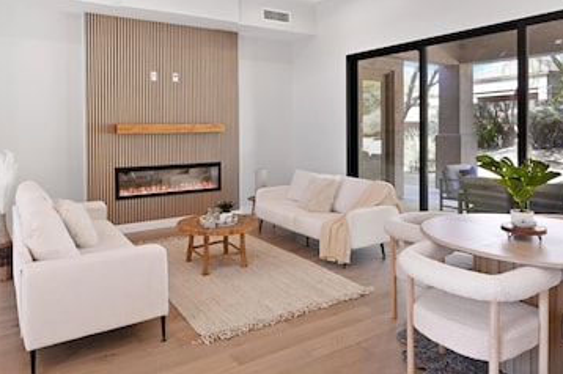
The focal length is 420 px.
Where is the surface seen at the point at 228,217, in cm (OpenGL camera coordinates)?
(-53, -28, -424)

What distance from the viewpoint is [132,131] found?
5551 millimetres

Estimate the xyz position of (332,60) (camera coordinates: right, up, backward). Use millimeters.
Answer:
(781, 1974, -6347)

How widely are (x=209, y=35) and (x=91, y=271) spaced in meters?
4.44

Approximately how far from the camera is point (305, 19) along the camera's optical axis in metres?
6.43

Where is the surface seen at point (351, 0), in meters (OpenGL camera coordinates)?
(1.01, 2.72, -5.87)

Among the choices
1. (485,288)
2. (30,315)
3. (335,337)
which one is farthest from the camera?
(335,337)

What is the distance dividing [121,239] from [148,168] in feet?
7.65

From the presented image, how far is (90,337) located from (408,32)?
465 cm

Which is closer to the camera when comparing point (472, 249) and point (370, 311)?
point (472, 249)

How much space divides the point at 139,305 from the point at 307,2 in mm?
5271

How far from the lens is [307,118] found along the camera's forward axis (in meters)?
6.93

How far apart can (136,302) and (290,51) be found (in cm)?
536

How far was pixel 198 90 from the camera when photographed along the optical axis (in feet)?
20.1

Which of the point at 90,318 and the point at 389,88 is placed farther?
the point at 389,88

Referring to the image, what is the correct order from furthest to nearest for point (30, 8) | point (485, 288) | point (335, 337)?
point (30, 8)
point (335, 337)
point (485, 288)

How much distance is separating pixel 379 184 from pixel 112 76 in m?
3.69

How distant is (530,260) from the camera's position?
2.22m

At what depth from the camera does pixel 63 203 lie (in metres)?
3.59

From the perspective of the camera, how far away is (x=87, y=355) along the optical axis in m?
2.81

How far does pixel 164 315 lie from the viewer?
297 centimetres

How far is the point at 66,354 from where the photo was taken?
284 cm

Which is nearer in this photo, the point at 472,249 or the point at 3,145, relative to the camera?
the point at 472,249
